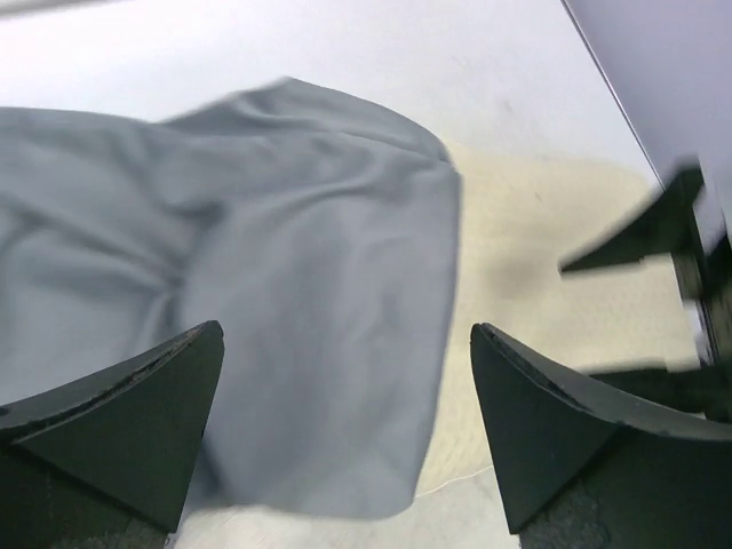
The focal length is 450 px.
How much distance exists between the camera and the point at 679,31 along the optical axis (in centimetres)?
66.9

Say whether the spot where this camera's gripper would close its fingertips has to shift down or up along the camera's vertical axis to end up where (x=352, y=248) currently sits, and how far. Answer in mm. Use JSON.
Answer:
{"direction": "up", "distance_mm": 43}

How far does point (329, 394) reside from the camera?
0.361 m

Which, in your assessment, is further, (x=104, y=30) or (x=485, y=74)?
(x=485, y=74)

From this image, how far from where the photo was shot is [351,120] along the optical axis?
389 mm

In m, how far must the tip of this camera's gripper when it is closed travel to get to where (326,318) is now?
0.221

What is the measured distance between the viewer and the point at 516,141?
0.598 metres

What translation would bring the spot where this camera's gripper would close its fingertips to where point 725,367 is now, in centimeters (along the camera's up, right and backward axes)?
(-2.9, 19.5, -8.4)

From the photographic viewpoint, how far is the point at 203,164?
1.218 feet

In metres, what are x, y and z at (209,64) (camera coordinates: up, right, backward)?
(0.208, -0.149, -0.431)

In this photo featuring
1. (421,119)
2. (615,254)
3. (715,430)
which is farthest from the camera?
(421,119)

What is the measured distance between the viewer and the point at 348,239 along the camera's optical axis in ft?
1.239

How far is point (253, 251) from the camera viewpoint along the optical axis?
1.186ft

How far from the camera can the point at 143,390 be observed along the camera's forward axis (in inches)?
3.77

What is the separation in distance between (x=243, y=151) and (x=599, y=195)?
41.7 centimetres

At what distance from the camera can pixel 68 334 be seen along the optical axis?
1.063 ft

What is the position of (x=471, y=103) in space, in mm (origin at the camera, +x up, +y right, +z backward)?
(226, 139, -575)

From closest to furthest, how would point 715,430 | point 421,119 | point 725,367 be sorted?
1. point 715,430
2. point 725,367
3. point 421,119

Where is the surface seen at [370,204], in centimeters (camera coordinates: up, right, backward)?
(6.4, 0.5, -38.5)

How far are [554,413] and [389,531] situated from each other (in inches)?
15.84

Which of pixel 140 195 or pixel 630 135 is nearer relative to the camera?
pixel 140 195

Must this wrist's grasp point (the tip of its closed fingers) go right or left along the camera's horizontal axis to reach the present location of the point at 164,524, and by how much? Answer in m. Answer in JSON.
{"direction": "left", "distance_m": 0.043}

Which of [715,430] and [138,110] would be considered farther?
[138,110]

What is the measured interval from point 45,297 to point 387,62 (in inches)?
16.75

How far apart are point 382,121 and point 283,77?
0.136m

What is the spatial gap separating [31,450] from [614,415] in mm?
90

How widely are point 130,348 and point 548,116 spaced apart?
0.601 meters
